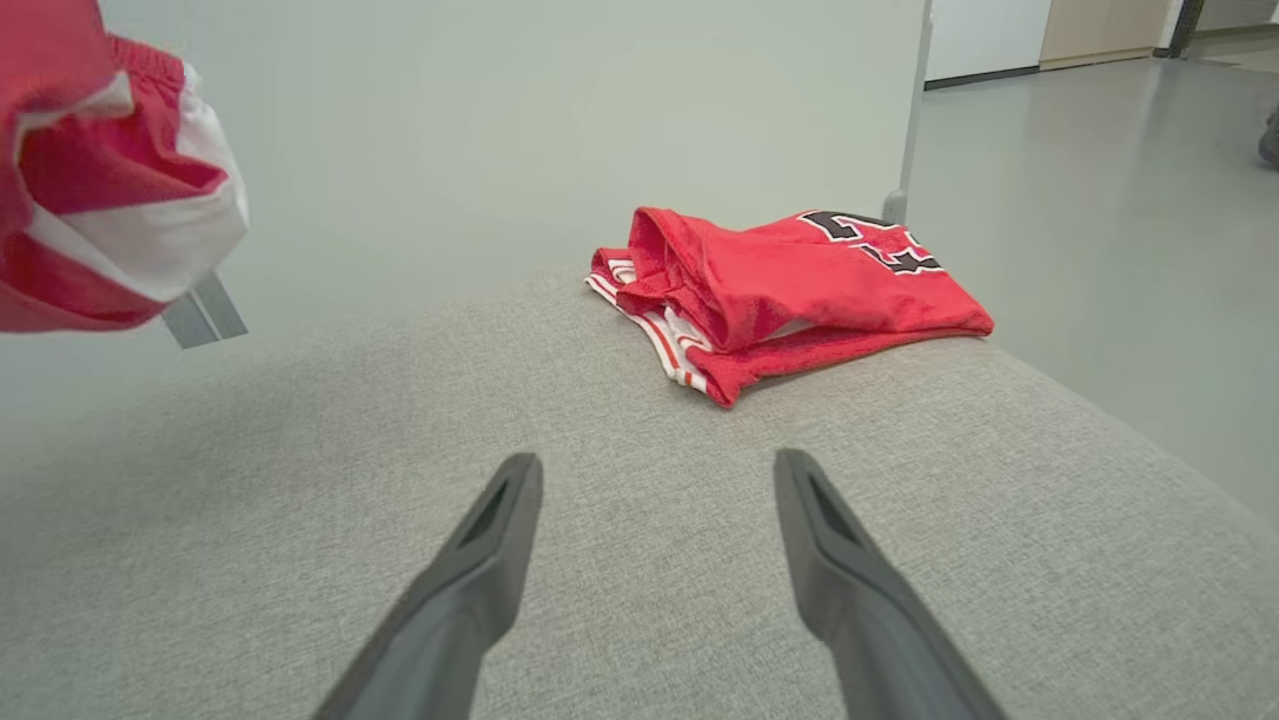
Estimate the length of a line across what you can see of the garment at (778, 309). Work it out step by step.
True size: about 22.5 cm
Endpoints: (614, 306), (985, 313)
Size in the image = sqrt((985 - 614)^2 + (313 - 306)^2) = 371 px
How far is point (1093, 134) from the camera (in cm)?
212.7
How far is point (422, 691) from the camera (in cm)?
6.4
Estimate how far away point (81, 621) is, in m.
0.213
